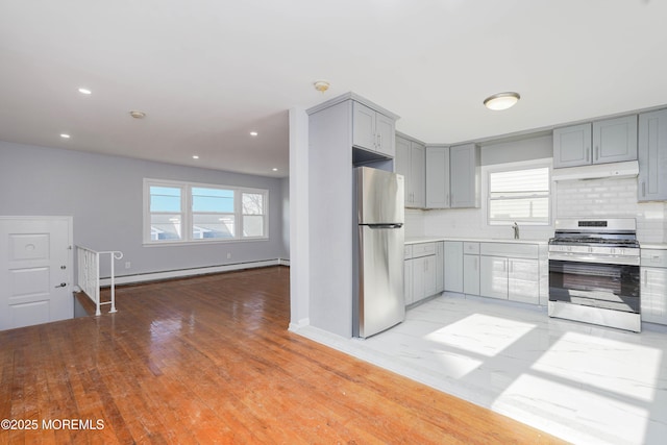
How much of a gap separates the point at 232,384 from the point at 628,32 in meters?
3.70

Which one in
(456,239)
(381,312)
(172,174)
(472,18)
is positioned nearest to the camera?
(472,18)

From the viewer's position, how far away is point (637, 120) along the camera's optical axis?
3.46 metres

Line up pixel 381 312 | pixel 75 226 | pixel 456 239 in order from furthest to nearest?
1. pixel 75 226
2. pixel 456 239
3. pixel 381 312

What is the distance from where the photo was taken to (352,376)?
7.82ft

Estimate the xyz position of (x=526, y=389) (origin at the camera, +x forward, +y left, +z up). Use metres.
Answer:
(2.15, -1.37, -1.18)

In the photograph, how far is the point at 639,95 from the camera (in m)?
2.99

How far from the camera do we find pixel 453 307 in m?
4.09

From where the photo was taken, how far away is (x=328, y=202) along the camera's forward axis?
318 cm

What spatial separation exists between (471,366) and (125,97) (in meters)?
4.17

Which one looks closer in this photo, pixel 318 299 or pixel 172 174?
pixel 318 299

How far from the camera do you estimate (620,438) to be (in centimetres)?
167

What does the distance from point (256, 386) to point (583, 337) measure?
10.6 feet

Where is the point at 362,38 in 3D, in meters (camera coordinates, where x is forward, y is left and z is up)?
(2.10, -0.20, 1.28)

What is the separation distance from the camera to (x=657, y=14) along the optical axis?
184 centimetres

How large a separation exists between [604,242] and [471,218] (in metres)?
1.75

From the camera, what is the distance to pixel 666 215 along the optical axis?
3.55 metres

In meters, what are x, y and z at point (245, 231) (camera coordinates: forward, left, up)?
(8.23, 2.40, -0.26)

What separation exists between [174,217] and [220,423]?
19.6 ft

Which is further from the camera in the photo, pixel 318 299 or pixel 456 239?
pixel 456 239

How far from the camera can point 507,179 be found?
4711mm

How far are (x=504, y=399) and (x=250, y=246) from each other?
714cm

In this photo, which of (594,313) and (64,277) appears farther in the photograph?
(64,277)
